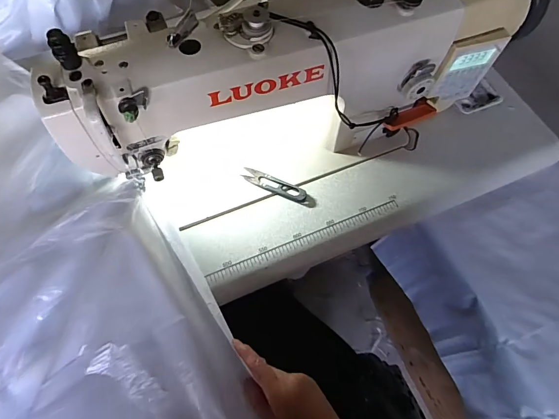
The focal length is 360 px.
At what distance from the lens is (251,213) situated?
517mm

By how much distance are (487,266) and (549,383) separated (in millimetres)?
206

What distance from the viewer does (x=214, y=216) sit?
512 millimetres

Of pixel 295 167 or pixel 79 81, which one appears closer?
pixel 79 81

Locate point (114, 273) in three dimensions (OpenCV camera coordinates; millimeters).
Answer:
(-206, 77, 453)

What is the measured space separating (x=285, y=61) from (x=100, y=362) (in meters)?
0.387

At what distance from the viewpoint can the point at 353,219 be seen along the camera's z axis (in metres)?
0.521

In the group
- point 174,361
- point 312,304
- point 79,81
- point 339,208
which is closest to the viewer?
point 79,81

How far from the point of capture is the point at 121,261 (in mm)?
458

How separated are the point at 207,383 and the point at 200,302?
91 millimetres

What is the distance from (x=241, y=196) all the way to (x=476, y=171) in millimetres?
384

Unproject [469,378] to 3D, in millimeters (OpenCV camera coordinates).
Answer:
(386, 341, 779)

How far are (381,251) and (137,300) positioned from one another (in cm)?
61.5

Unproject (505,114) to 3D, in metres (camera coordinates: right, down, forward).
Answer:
(0.374, -0.159, 0.602)

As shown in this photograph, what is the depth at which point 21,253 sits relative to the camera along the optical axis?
456 millimetres

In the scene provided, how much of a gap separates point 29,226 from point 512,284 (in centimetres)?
81.7

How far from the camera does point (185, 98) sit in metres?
0.349

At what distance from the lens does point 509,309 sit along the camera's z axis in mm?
692

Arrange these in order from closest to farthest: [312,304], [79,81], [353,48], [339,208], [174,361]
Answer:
[79,81], [353,48], [174,361], [339,208], [312,304]

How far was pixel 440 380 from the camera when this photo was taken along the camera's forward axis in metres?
1.024

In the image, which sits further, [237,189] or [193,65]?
[237,189]

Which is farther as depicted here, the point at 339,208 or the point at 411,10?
the point at 339,208

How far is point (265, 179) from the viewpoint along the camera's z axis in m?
0.536
